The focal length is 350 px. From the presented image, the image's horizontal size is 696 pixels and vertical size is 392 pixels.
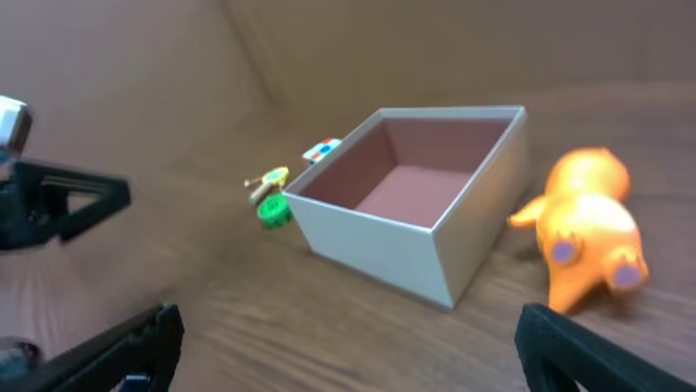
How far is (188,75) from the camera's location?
3.237 ft

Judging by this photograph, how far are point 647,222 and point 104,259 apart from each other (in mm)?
754

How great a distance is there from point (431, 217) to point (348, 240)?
0.383ft

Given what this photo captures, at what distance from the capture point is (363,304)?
342 mm

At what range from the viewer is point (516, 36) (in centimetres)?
57.1

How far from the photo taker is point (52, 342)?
462mm

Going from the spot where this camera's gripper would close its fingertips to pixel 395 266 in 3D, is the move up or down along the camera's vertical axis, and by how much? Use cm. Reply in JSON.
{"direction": "down", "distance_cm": 3.0}

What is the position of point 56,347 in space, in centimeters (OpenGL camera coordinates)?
(-37.3, -19.8, -45.1)

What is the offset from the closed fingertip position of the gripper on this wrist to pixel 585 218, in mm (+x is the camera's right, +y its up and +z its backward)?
(169, 18, -151)

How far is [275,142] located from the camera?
796 millimetres

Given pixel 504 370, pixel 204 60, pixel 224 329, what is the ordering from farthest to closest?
pixel 204 60 → pixel 224 329 → pixel 504 370

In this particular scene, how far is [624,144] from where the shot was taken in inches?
15.76

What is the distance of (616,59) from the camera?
0.50m

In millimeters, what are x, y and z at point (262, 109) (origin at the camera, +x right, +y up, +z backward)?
(-251, 260, -1076)

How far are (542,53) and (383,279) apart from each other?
1.529 feet

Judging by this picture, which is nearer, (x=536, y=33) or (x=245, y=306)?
(x=245, y=306)

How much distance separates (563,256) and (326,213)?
0.20m

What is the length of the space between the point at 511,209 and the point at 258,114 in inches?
33.04

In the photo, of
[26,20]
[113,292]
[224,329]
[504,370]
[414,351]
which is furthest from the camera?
[26,20]

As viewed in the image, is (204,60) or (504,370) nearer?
(504,370)

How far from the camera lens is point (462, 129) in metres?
0.41

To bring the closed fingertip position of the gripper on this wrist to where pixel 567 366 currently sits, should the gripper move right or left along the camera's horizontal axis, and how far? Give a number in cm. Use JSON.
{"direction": "right", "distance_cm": 4.7}

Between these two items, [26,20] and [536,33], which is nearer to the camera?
[536,33]

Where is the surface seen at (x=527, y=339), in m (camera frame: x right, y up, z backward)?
(0.047, -0.037, -0.089)

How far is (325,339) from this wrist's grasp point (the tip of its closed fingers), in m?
0.25

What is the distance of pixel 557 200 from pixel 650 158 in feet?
0.62

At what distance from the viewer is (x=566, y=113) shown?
0.49 meters
